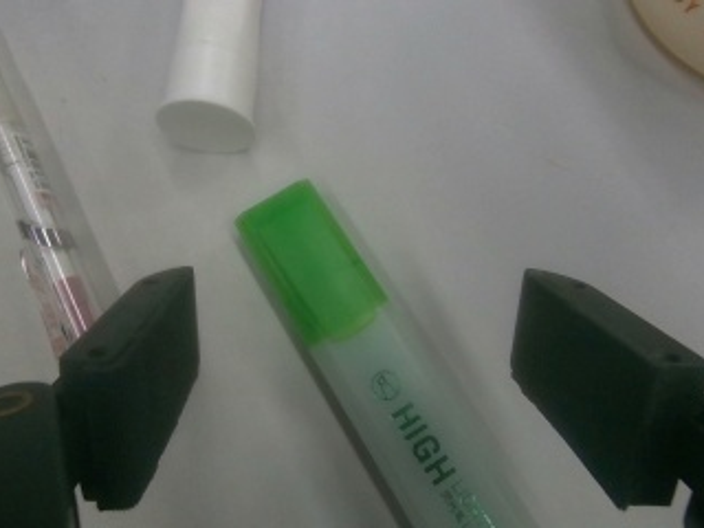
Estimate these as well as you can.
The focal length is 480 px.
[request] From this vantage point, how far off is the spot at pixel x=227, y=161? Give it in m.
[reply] 0.138
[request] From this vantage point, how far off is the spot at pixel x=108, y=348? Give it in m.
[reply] 0.065
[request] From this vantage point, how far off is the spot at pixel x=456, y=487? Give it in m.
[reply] 0.109
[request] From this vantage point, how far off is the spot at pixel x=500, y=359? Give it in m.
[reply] 0.131
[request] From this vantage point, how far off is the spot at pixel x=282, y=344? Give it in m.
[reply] 0.127
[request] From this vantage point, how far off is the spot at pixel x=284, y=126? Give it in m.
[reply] 0.142
